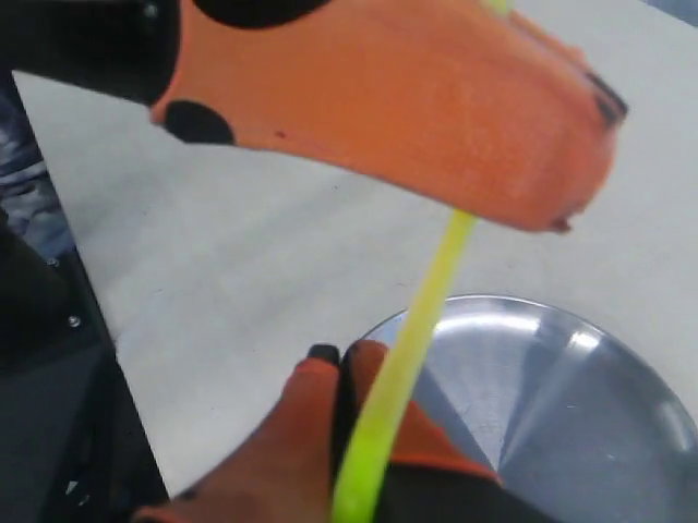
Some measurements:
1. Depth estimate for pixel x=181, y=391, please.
About 42.8 centimetres.
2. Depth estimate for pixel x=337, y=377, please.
About 9.8 centimetres.
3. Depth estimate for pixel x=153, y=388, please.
About 43.4 centimetres.
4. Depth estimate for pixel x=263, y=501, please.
About 6.1 centimetres.
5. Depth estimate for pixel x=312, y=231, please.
About 50.9 centimetres.
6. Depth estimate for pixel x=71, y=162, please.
About 61.8 centimetres.
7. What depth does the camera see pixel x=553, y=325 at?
About 40.7 centimetres.
